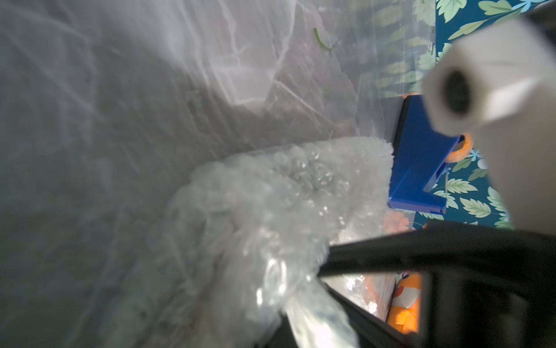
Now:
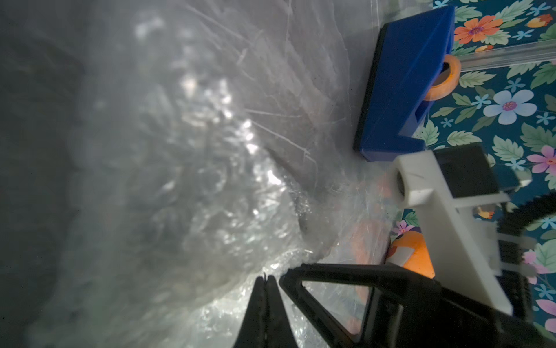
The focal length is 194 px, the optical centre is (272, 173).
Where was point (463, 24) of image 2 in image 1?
hidden
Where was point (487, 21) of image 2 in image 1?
hidden
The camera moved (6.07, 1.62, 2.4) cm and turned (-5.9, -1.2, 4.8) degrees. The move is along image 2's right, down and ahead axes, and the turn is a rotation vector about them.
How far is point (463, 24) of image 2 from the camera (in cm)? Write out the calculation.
In image 1: hidden, so can't triangulate
Depth ≈ 48.7 cm
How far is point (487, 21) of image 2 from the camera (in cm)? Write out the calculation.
In image 1: hidden, so can't triangulate
Depth ≈ 46.6 cm
